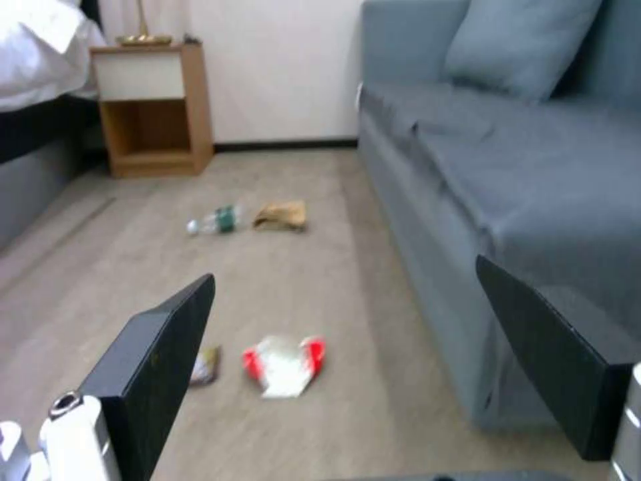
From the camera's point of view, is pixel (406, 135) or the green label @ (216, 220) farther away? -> The green label @ (216, 220).
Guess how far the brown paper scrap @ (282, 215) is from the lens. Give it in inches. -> 44 inches.
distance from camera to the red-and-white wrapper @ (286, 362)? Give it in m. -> 0.62 metres.
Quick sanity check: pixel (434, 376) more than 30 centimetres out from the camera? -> Yes.
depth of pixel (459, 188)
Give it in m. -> 0.51 metres.
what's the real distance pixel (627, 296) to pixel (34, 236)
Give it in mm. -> 1526 millimetres.
